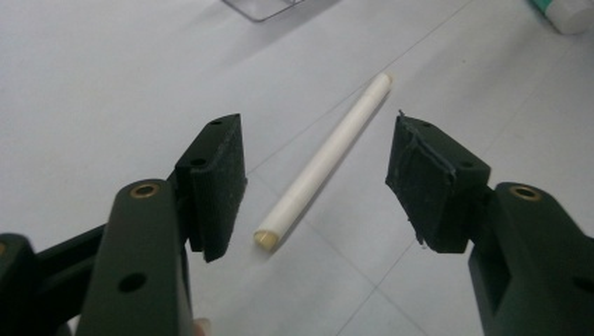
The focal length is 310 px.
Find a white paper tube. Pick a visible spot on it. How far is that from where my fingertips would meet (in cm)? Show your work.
Where the fingertips would meet: at (310, 154), depth ≈ 10.8 cm
White paper tube: at (296, 199), depth ≈ 16.0 cm
Forward = object depth - fingertip depth = 16.0 - 10.8 = 5.2 cm
Right of the fingertips ≈ -0.5 cm
Down from the fingertips ≈ 2.1 cm
Total distance = √(forward² + right² + down²) = √(5.2² + (-0.5)² + 2.1²) = 5.6 cm
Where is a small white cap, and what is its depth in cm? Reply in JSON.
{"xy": [576, 23], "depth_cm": 25.0}
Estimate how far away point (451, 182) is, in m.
0.08
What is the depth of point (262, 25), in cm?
25.6
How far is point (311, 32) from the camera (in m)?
0.25
